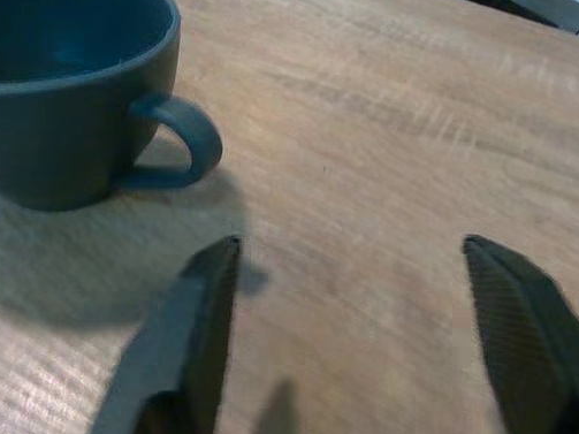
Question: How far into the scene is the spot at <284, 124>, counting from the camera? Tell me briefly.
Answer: 212 mm, roughly.

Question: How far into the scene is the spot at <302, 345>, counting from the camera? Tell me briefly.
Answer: 136 mm, roughly.

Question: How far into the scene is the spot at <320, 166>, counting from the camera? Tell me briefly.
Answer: 194 mm, roughly.

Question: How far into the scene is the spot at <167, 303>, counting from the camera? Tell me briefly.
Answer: 81 mm, roughly.

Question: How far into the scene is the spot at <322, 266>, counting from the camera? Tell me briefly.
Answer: 157 mm, roughly.

